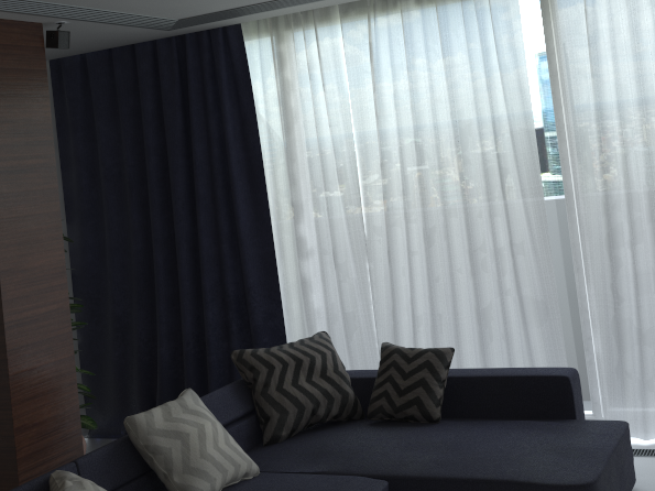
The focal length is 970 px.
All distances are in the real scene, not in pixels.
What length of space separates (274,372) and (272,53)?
80.1 inches

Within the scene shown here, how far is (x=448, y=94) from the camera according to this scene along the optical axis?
17.8 feet

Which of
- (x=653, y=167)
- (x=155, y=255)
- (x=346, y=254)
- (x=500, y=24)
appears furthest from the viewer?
(x=155, y=255)

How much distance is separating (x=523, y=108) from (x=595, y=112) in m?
0.41

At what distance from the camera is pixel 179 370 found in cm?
654

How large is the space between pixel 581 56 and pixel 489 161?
0.78 metres

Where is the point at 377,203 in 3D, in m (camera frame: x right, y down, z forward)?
(0.29, -0.25, 5.80)

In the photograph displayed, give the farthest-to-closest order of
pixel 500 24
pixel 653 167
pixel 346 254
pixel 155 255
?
pixel 155 255, pixel 346 254, pixel 500 24, pixel 653 167

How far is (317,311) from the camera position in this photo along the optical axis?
6065 millimetres

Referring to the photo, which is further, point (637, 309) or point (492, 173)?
point (492, 173)

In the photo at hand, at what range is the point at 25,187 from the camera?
503 centimetres

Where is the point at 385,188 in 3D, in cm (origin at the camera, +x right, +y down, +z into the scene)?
(34, -33, 567)

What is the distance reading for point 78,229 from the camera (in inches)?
264

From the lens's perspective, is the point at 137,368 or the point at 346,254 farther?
the point at 137,368

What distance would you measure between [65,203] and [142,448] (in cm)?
303

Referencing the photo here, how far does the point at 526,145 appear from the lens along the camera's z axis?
532cm

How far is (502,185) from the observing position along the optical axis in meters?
5.35

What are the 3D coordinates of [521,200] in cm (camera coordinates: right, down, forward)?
(107, -24, 538)

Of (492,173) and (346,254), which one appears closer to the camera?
(492,173)

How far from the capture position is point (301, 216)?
5999 millimetres

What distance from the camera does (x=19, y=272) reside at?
16.4 feet

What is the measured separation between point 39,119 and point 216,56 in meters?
1.33

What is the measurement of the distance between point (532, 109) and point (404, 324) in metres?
1.47
